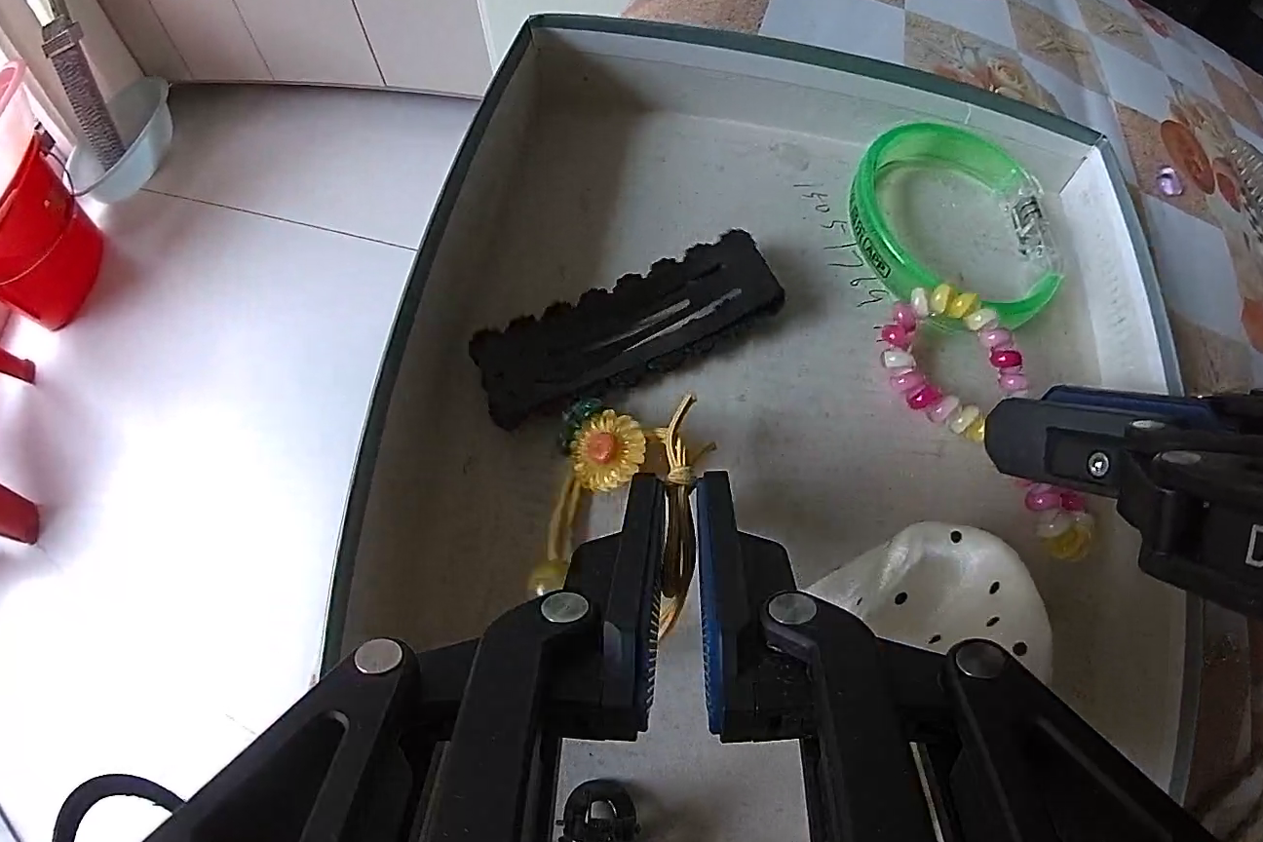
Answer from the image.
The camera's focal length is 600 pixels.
Query: What would you say the width of the black hair clip at (624,335) is (cm)?
Result: Approx. 2.5 cm.
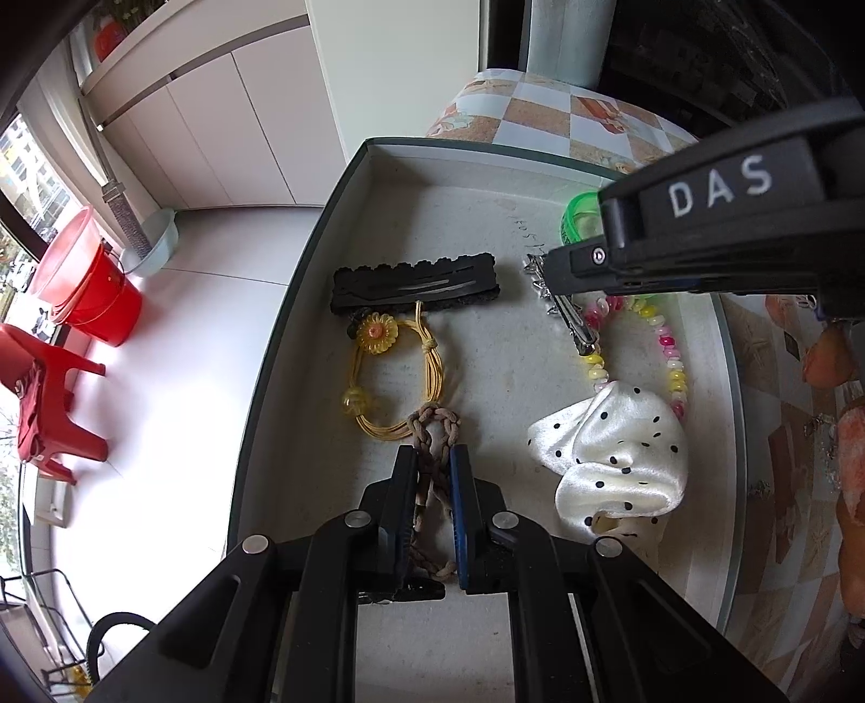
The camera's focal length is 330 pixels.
Query: What would you say the width of the flower at (377,333) is (cm)?
Result: Approx. 1.8 cm.
